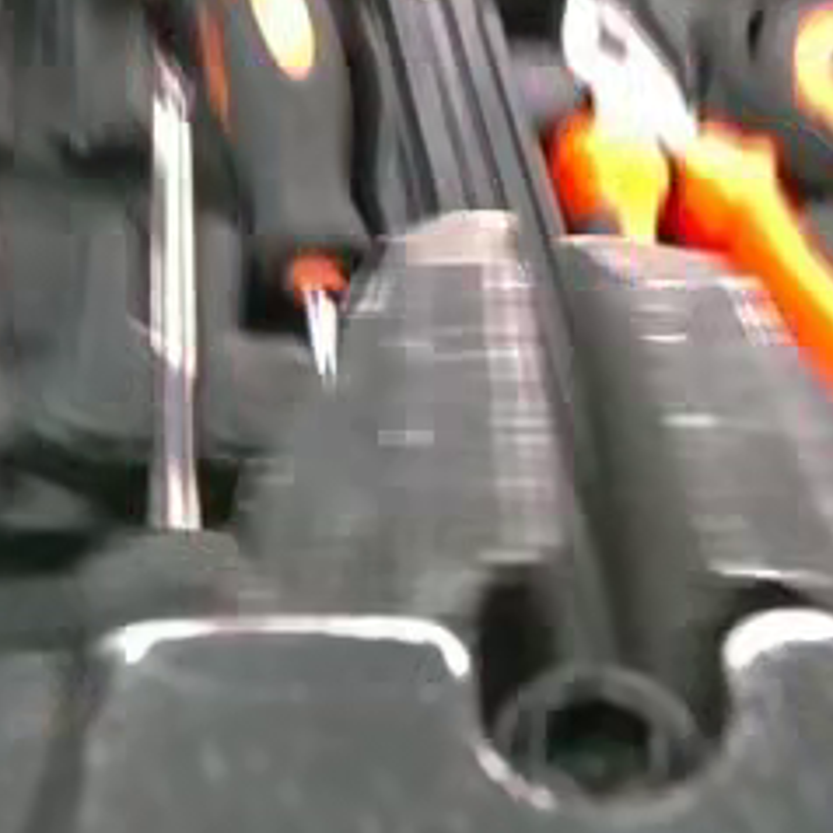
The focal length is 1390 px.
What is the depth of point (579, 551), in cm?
7.4
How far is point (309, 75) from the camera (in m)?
0.24
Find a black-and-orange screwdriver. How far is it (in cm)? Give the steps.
Pixel: (278, 85)
Edge pixels: (235, 159), (347, 131)
Span in pixels = √((347 − 235)² + (159 − 131)²) = 115 px
Physical span ≈ 2.0 cm
Depth = focal length × physical span / span in pixels = 1390 × 2.0 / 115 = 24.2 cm
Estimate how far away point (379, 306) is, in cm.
8.8
